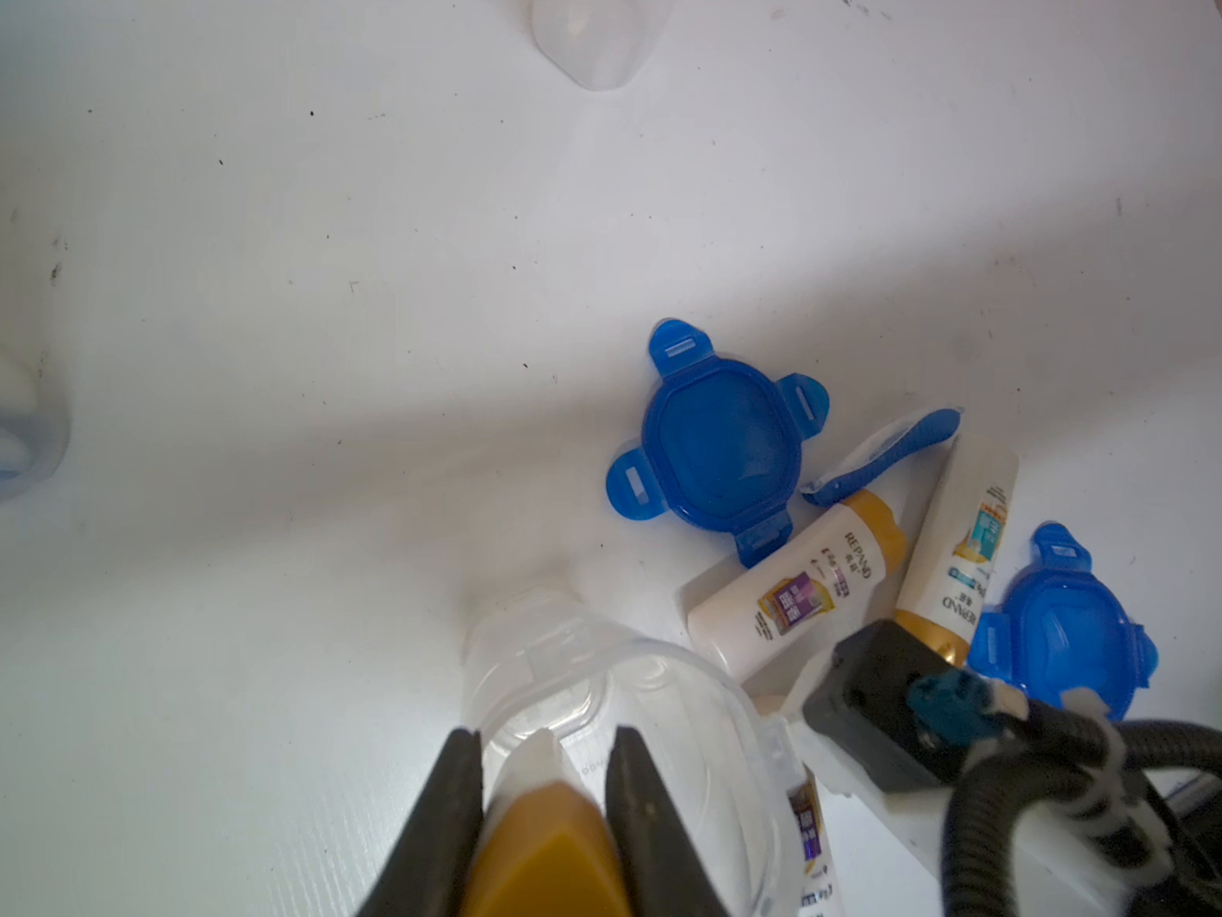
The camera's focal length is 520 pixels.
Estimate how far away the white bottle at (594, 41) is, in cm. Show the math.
True size: about 7.0 cm
Edges: (537, 41), (657, 41)
Size in pixels = 657 - 537 = 120 px
Distance = focal length * true size / size in pixels = 520 * 7.0 / 120 = 30.3 cm
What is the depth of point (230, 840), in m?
0.216
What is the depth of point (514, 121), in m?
0.278
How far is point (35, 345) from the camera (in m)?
0.227
